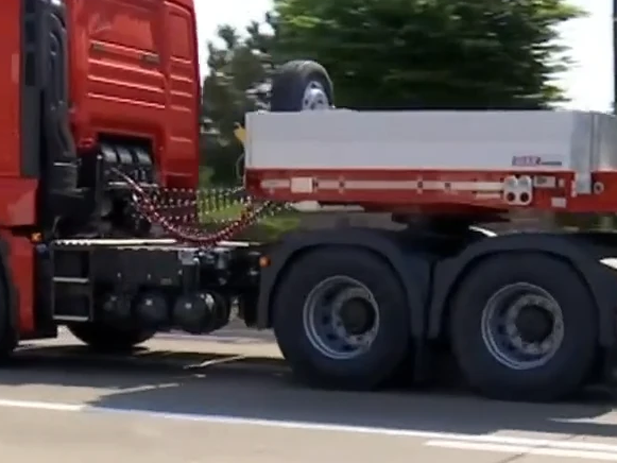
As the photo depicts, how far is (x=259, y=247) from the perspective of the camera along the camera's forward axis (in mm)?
13444

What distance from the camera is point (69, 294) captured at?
13730 millimetres

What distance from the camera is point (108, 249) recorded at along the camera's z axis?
44.7 feet

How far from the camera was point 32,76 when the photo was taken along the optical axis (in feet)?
44.8

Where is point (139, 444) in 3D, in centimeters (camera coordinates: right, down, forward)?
(-98, 125, 1013)

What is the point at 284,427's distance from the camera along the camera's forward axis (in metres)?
10.7

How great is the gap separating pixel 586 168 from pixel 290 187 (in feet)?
7.29

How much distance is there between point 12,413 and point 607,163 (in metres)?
4.36

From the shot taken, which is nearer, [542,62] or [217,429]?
[217,429]

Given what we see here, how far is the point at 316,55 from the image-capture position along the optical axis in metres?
19.4

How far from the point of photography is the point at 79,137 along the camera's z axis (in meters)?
13.9

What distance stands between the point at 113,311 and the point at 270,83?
8.03 feet

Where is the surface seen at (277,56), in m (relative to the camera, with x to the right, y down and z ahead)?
(-0.36, -2.19, 21.79)

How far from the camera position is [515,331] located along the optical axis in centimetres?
1168

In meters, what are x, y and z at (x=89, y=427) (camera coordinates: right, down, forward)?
(-1.35, 1.23, 10.82)

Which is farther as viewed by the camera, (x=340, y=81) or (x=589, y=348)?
(x=340, y=81)

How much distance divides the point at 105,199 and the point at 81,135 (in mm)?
591

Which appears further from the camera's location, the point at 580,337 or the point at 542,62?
the point at 542,62

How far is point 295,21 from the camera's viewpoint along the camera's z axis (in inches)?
770

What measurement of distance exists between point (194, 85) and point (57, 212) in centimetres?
219

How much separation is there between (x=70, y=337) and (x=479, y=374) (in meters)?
6.04
